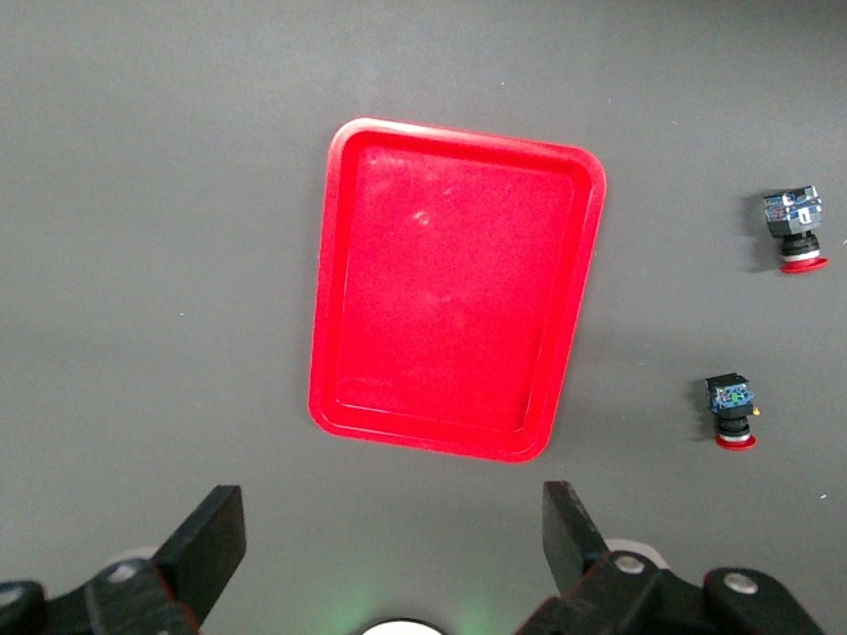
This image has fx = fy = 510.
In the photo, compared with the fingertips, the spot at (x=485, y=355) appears higher.
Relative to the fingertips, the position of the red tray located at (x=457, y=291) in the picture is higher.
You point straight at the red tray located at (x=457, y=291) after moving 1.6 inches to the right and 2.4 inches up.
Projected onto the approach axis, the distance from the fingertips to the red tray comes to 15.2 inches.
